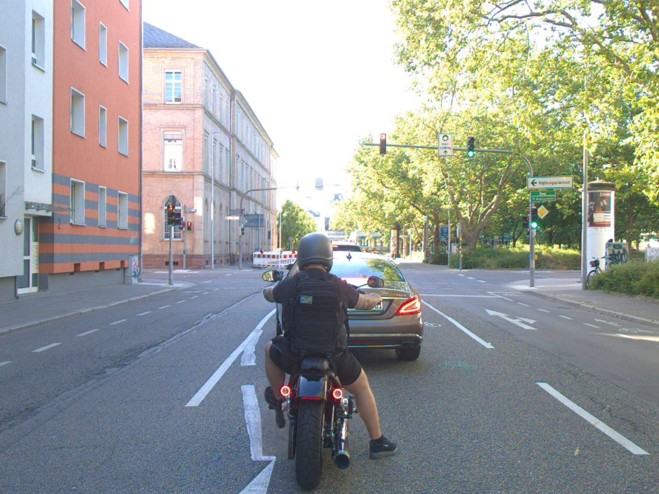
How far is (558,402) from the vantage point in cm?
742

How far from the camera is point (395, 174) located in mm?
70578

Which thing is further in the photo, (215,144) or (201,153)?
(215,144)

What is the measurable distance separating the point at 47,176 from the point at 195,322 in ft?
28.5

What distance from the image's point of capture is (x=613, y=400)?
756cm

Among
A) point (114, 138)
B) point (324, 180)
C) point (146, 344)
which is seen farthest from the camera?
point (324, 180)

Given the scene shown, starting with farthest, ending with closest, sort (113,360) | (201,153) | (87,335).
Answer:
1. (201,153)
2. (87,335)
3. (113,360)

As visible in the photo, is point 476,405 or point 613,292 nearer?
point 476,405

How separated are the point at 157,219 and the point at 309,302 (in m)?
45.1

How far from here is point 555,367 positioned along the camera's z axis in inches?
379

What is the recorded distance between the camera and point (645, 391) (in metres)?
8.10

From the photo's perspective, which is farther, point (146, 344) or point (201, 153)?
point (201, 153)

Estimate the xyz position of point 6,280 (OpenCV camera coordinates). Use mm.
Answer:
(-8276, 825, 19292)

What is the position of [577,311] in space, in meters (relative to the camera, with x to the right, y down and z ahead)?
(6.51, 1.61, 19.25)

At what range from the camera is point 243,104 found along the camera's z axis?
6474cm

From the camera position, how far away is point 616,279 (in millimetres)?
23663

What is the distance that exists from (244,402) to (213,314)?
10126mm

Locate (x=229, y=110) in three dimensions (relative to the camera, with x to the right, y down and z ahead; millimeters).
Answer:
(-8075, -10459, 60006)

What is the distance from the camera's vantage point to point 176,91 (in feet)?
181

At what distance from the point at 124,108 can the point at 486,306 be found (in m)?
16.7

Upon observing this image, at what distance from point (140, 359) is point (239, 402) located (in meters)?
3.45

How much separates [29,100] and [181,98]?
28690 mm

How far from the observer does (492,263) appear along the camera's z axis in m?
53.0
